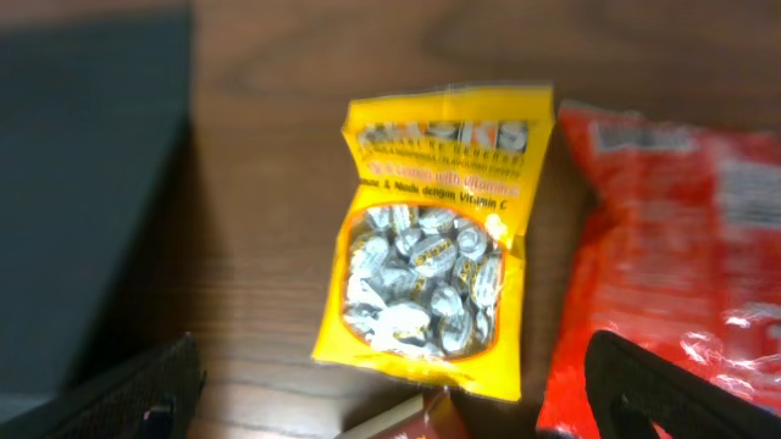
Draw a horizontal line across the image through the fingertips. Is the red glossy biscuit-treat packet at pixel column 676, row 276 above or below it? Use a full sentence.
In the image, the red glossy biscuit-treat packet at pixel column 676, row 276 is above the fingertips.
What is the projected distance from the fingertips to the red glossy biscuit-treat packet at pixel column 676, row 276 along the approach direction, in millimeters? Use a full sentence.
Projected onto the approach axis, the distance from the fingertips to the red glossy biscuit-treat packet at pixel column 676, row 276 comes to 72 mm.
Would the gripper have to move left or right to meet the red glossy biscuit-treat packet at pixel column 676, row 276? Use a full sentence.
The red glossy biscuit-treat packet at pixel column 676, row 276 is positioned to the gripper's right.
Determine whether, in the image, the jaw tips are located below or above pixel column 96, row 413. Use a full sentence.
The jaw tips appear above pixel column 96, row 413 in the image.
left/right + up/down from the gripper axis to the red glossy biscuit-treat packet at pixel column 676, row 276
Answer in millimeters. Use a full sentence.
To line the gripper up with the red glossy biscuit-treat packet at pixel column 676, row 276 in its own frame, it should move 124 mm to the right and 22 mm down.
